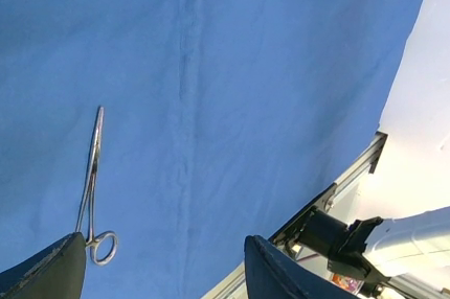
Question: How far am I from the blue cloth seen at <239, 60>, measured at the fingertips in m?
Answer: 0.222

